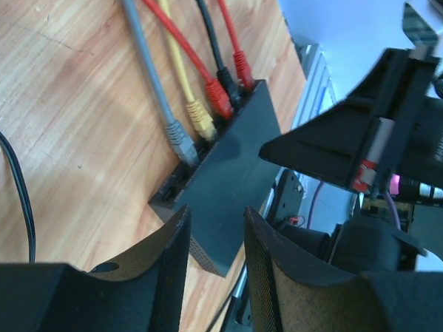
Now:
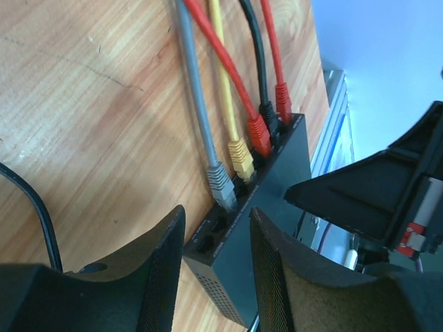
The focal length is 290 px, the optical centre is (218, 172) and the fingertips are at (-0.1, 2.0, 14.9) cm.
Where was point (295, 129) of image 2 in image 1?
[255, 93]
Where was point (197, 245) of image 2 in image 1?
[162, 195]
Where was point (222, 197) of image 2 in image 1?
[182, 151]
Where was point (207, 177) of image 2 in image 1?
[166, 134]
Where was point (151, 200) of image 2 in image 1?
[112, 151]
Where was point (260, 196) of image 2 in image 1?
[222, 151]
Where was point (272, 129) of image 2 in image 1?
[231, 92]
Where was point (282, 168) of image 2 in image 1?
[243, 126]
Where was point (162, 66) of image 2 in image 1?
[111, 34]
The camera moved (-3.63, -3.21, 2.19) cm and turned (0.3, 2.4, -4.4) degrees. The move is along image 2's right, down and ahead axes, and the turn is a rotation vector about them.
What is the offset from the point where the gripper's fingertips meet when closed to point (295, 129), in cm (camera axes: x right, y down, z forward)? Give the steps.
In image 1: (255, 93)
Lens distortion: small
Without the rotation = (255, 93) rotated by (-0.3, -2.4, 4.4) degrees = (249, 98)
Disparity in x = 249 − 295 = -46 px
Pixels from centre = 249 − 218 = 31 px
Depth = (focal length × move right − pixels from centre × move ahead) / disparity = (290 × (-3.63) − 31 × 2.19) / (-46) = (-1052.7 − 67.89) / (-46) = -1120.59 / (-46) = 24.4 cm
Right of the camera = (x − centre x) × depth / focal length = (295 − 218) × 24.4 / 290 = 6.5 cm
Down from the camera = (y − centre y) × depth / focal length = (129 − 172) × 24.4 / 290 = -3.6 cm
Offset = (right, down, depth) − fingertips = (6.5, -3.6, 24.4) − (-0.1, 2.0, 14.9) = (6.6, -5.6, 9.5) cm
Would the fingertips close on that exact spot? no
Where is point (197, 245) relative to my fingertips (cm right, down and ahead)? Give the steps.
In image 1: (162, 195)
Lens distortion: small
Without the rotation = (162, 195) rotated by (-0.3, -2.4, 4.4) degrees = (148, 192)
Disparity in y = 192 − 245 = -53 px
Pixels from centre = 192 − 172 = 20 px
Depth = (focal length × move down − pixels from centre × move ahead) / disparity = (290 × (-3.21) − 20 × 2.19) / (-53) = (-930.9 − 43.8) / (-53) = -974.7 / (-53) = 18.4 cm
Right of the camera = (x − centre x) × depth / focal length = (197 − 218) × 18.4 / 290 = -1.3 cm
Down from the camera = (y − centre y) × depth / focal length = (245 − 172) × 18.4 / 290 = 4.6 cm
Offset = (right, down, depth) − fingertips = (-1.3, 4.6, 18.4) − (-0.1, 2.0, 14.9) = (-1.2, 2.6, 3.5) cm
Would the fingertips close on that exact spot? no
